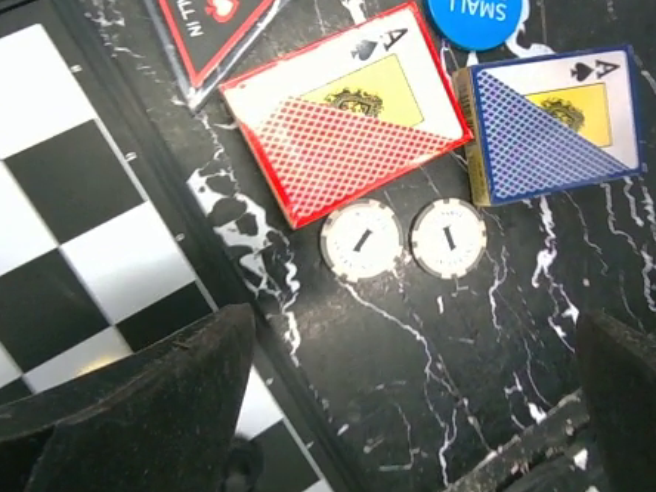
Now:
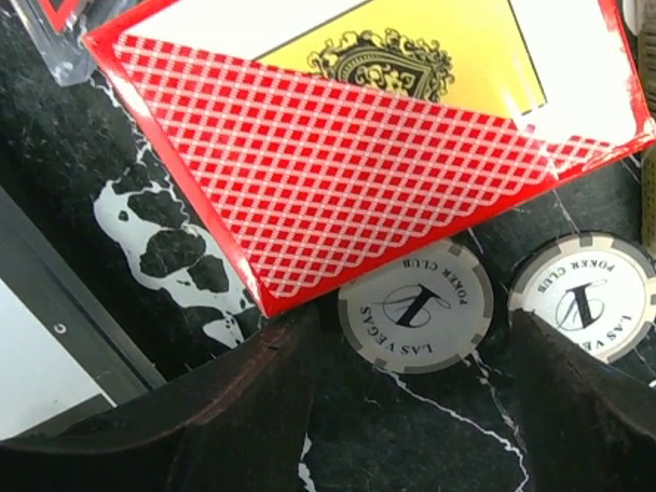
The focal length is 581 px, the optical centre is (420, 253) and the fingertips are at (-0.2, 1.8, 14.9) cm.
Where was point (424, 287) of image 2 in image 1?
[367, 228]
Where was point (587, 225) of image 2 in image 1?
[445, 194]
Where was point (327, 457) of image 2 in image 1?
[310, 349]
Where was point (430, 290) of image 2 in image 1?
[370, 229]
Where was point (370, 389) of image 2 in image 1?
[335, 297]
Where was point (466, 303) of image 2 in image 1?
[389, 236]
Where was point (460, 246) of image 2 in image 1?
[384, 204]
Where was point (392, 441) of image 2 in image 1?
[349, 335]
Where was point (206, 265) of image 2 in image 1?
[246, 218]
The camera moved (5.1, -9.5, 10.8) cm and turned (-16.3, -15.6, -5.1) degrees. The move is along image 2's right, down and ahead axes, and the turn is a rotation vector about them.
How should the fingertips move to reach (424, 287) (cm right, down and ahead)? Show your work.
In image 1: (367, 228)
Lens distortion: small
With the camera's turn undone = (367, 228) rotated by (16.3, 15.6, 5.1) degrees = (539, 56)
Disparity in y = 56 - 287 = -231 px
Pixels from centre = 56 - 253 = -197 px
Depth = (focal length × move down - pixels from centre × move ahead) / disparity = (581 × (-9.5) - (-197) × 10.8) / (-231) = (-5519.5 - (-2127.6)) / (-231) = -3391.9 / (-231) = 14.7 cm
Right of the camera = (x - centre x) × depth / focal length = (424 - 420) × 14.7 / 581 = 0.1 cm
Down from the camera = (y - centre y) × depth / focal length = (287 - 253) × 14.7 / 581 = 0.9 cm
From the fingertips = (right, down, depth) - fingertips = (0.1, 0.9, 14.7) - (-0.2, 1.8, 14.9) = (0.3, -0.9, -0.2) cm
Between the fingers? maybe
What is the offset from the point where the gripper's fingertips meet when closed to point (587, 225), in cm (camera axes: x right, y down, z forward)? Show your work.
In image 1: (445, 194)
Lens distortion: small
With the camera's turn undone = (445, 194) rotated by (16.3, 15.6, 5.1) degrees = (633, 18)
Disparity in y = 18 - 225 = -207 px
Pixels from centre = 18 - 253 = -235 px
Depth = (focal length × move down - pixels from centre × move ahead) / disparity = (581 × (-9.5) - (-235) × 10.8) / (-207) = (-5519.5 - (-2538)) / (-207) = -2981.5 / (-207) = 14.4 cm
Right of the camera = (x - centre x) × depth / focal length = (587 - 420) × 14.4 / 581 = 4.1 cm
Down from the camera = (y - centre y) × depth / focal length = (225 - 253) × 14.4 / 581 = -0.7 cm
From the fingertips = (right, down, depth) - fingertips = (4.1, -0.7, 14.4) - (-0.2, 1.8, 14.9) = (4.3, -2.5, -0.5) cm
Between the fingers? no
